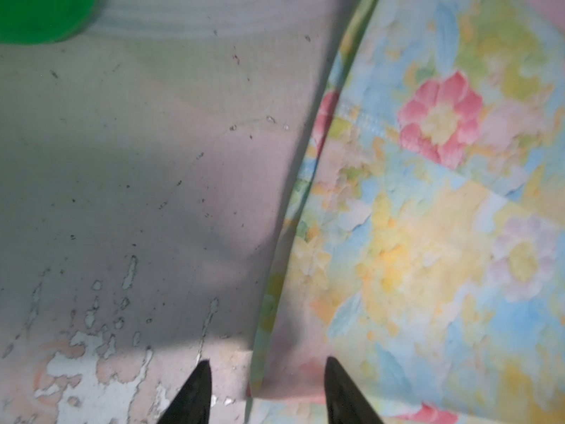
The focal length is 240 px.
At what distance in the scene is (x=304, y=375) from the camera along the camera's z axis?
0.114m

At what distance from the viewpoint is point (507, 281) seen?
135 mm

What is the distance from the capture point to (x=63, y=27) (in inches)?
4.16

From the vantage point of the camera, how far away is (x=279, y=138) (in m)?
0.132

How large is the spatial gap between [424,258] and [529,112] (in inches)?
3.52

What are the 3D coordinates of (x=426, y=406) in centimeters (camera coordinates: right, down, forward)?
(7.4, 9.4, 12.1)

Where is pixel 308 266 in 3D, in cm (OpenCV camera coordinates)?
(1.2, 2.6, 11.9)

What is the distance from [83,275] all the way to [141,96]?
0.087 metres

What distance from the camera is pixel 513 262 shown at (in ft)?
0.443

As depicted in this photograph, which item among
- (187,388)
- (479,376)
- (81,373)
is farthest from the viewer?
(479,376)

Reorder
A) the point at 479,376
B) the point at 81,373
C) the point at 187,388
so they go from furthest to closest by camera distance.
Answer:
the point at 479,376
the point at 81,373
the point at 187,388

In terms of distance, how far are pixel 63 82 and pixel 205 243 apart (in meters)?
0.097

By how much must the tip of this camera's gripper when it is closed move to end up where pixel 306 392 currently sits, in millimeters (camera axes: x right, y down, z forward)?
(19, 27, 24)

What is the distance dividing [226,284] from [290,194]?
57 mm

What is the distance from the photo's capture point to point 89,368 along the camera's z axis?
0.355 feet

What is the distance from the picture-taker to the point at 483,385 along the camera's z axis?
0.427ft

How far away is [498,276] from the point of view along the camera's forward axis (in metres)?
0.134

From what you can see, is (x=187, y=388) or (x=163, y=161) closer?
(x=187, y=388)

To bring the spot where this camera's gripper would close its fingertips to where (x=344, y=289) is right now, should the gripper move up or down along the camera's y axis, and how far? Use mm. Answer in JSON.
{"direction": "up", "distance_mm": 20}

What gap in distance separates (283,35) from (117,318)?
0.164m

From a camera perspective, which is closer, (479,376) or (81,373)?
(81,373)

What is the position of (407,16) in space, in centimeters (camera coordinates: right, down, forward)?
(6.1, -9.0, 12.8)

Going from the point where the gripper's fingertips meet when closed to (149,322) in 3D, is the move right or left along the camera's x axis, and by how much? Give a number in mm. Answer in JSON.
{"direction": "left", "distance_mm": 62}

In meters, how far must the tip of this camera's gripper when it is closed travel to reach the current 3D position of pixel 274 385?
0.034

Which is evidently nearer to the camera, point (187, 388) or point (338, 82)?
point (187, 388)

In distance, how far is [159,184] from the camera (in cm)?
11.9

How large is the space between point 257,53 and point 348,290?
0.126 meters
